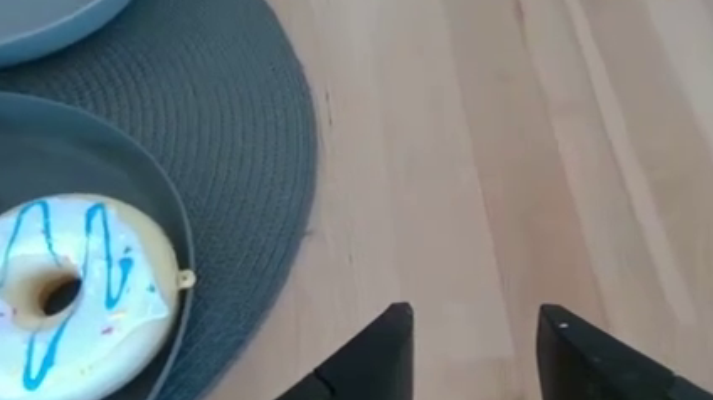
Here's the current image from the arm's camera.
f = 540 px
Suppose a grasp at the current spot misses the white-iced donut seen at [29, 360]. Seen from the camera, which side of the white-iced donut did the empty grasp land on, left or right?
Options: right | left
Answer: right
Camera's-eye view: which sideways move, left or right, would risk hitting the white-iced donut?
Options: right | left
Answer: left
